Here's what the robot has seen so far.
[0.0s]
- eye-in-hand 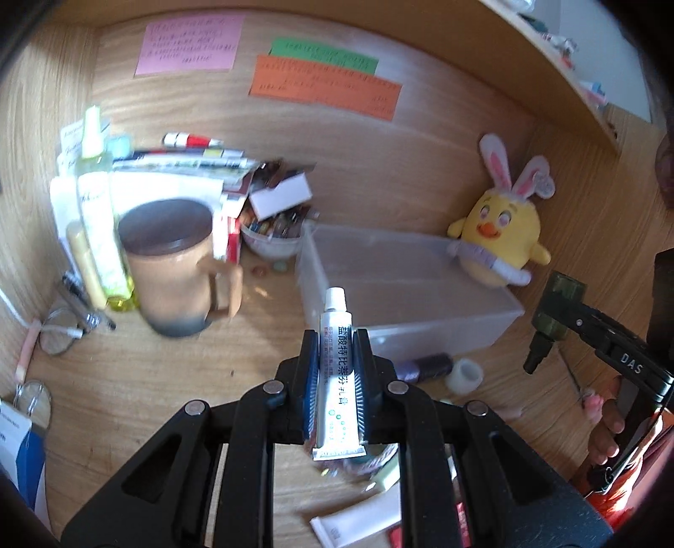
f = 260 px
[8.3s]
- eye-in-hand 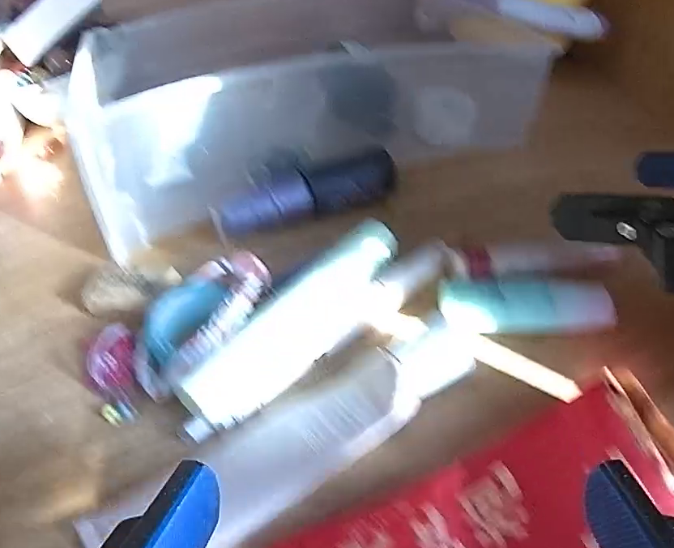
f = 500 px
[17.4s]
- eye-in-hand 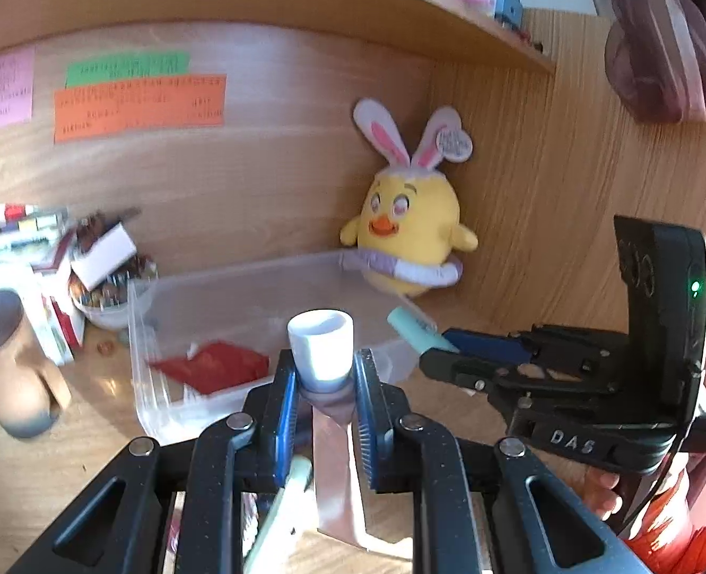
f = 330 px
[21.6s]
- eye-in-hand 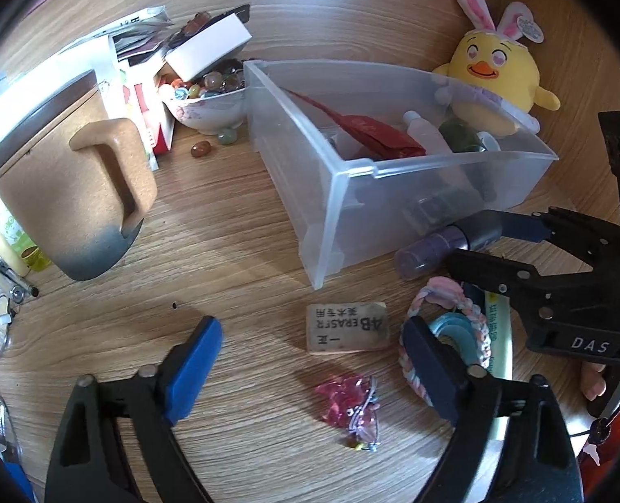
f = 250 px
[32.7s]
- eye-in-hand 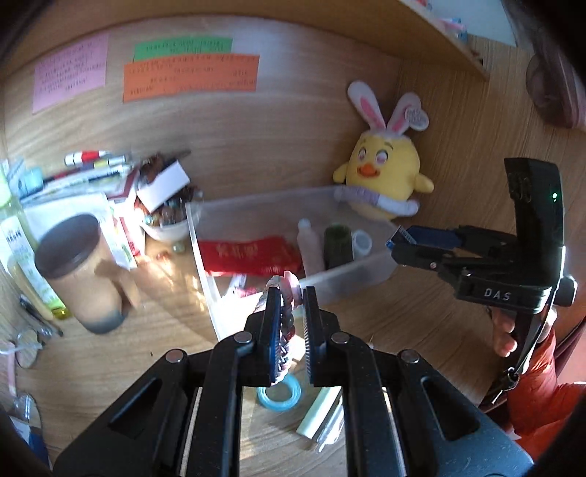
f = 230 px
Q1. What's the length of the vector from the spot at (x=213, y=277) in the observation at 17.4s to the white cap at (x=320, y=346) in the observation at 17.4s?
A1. 24.7 centimetres.

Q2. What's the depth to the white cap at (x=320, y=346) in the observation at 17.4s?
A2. 10.4 centimetres.

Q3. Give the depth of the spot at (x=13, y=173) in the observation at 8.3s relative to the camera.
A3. 30.7 centimetres.

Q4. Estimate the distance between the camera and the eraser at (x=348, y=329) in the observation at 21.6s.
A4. 11.2 centimetres.

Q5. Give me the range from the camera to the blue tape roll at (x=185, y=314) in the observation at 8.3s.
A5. 18.4 centimetres.

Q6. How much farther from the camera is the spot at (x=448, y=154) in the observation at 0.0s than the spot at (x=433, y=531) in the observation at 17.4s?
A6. 34.4 centimetres.

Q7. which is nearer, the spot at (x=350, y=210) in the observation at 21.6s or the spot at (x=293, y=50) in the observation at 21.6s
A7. The spot at (x=350, y=210) in the observation at 21.6s.

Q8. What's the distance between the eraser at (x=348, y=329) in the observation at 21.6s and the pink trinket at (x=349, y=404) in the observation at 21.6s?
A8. 3.6 centimetres.

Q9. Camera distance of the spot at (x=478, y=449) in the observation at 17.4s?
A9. 7.5 centimetres.

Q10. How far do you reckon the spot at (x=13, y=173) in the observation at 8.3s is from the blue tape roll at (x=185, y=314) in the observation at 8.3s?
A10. 23.9 centimetres.

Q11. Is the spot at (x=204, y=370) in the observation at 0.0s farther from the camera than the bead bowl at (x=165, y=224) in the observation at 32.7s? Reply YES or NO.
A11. NO.

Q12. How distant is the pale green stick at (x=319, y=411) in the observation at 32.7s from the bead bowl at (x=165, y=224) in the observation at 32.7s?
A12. 28.1 centimetres.

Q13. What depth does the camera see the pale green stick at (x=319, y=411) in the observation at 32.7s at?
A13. 15.7 centimetres.

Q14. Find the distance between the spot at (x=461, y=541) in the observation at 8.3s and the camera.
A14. 12.5 centimetres.

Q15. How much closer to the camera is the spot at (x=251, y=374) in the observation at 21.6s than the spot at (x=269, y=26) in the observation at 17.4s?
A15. 18.0 centimetres.

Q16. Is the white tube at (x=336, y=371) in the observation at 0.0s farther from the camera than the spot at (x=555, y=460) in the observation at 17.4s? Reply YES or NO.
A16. NO.

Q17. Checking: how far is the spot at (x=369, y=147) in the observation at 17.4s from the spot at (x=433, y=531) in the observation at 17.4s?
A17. 48.6 centimetres.

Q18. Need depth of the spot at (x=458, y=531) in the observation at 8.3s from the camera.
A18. 12.7 centimetres.

